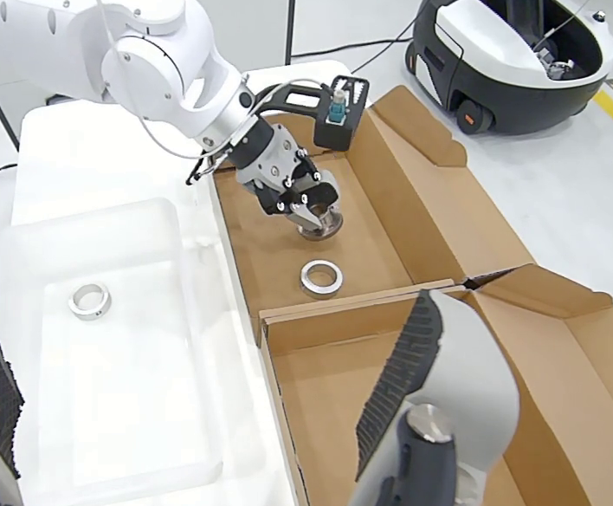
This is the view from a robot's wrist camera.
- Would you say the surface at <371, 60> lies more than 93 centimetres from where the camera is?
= yes
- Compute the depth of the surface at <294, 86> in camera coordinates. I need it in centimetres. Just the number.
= 43.3
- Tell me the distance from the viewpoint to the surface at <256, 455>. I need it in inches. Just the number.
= 15.2
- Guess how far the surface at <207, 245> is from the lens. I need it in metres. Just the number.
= 0.539
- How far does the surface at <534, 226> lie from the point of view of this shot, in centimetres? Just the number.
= 160.7
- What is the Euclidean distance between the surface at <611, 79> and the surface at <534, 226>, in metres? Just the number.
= 1.136
